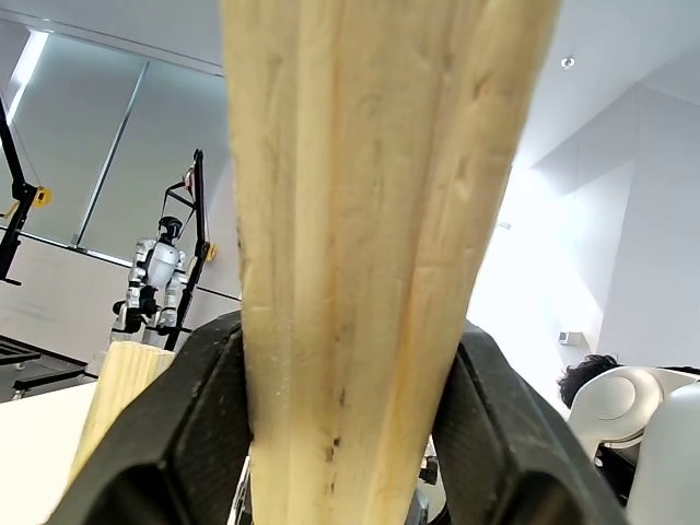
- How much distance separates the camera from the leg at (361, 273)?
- Approximately 2.3 inches.
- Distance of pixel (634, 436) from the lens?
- 9.4 inches.
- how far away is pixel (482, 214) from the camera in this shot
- It's 2.2 inches away.
